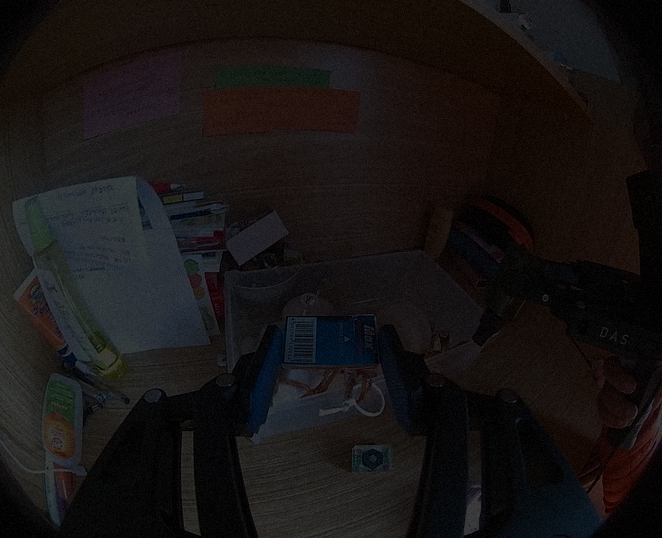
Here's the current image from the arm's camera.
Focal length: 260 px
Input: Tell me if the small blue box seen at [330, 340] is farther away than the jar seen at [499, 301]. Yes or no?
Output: no
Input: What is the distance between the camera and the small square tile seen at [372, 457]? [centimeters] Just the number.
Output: 17.0
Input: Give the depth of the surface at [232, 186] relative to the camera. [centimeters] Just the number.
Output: 30.8
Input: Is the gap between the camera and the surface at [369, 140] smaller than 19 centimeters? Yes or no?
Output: no
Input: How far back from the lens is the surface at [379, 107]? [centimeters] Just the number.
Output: 31.1
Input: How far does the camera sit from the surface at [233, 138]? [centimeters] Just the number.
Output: 27.4
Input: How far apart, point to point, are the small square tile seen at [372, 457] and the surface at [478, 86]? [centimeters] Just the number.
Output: 57.3
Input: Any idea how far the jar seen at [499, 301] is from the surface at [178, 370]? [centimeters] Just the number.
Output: 31.7
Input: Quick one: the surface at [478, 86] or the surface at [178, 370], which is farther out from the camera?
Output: surface at [478, 86]
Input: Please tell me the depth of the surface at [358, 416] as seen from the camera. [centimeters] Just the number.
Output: 21.5
